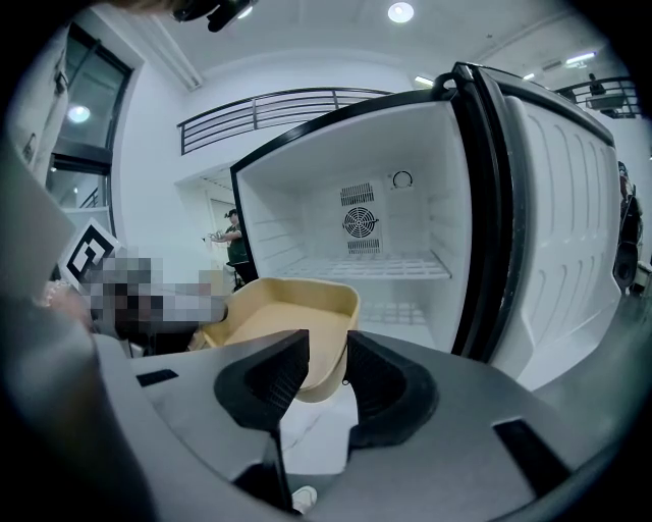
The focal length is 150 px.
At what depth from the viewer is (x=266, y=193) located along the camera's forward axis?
335 mm

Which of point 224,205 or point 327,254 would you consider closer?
point 327,254

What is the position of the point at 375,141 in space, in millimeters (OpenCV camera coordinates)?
(80, -194, 217)

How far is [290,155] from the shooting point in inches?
9.28

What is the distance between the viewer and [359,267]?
31.3cm

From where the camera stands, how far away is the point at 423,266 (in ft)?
0.839

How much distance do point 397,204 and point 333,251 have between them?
8.76 inches

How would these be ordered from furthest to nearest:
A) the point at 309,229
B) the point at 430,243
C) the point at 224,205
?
the point at 224,205 → the point at 309,229 → the point at 430,243

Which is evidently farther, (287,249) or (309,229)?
(309,229)

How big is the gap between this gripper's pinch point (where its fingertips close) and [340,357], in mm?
31

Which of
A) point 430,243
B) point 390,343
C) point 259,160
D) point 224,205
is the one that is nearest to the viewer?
point 390,343

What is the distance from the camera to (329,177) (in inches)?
15.51

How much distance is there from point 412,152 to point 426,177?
6.3cm

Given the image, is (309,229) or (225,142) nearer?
(309,229)

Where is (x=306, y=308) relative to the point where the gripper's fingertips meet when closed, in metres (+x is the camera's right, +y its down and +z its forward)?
(-0.021, 0.013, 0.084)

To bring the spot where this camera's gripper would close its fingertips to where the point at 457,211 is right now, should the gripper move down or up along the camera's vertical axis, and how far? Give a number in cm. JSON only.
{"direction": "up", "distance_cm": 11.3}

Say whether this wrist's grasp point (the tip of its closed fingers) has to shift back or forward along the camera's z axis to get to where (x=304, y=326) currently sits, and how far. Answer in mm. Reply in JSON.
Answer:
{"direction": "forward", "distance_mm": 57}

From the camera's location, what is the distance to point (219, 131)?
1.992 m

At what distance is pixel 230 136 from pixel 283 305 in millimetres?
3305

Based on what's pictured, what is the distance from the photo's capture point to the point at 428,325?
31.1cm

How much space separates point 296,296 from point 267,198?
258 mm

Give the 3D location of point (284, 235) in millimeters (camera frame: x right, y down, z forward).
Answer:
(-113, -57, 393)

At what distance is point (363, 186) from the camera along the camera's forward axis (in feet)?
1.227

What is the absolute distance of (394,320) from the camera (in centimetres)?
36.3

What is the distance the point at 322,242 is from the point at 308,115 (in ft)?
9.773

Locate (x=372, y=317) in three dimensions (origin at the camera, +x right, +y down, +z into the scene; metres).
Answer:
(0.121, 0.165, 0.394)

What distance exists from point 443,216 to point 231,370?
308mm
